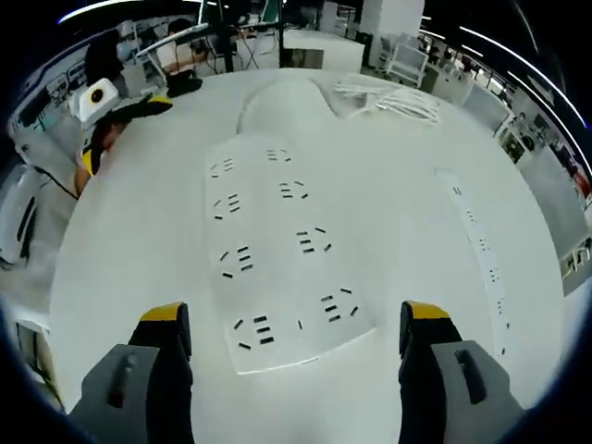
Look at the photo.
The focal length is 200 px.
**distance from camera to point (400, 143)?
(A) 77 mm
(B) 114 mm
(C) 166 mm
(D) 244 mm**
D

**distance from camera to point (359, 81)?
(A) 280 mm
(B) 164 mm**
A

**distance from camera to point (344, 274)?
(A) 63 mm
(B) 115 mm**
B

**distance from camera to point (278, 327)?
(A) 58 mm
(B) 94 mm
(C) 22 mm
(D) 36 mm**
B

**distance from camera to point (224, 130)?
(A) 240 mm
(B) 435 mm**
A

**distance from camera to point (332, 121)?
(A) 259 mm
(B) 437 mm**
A

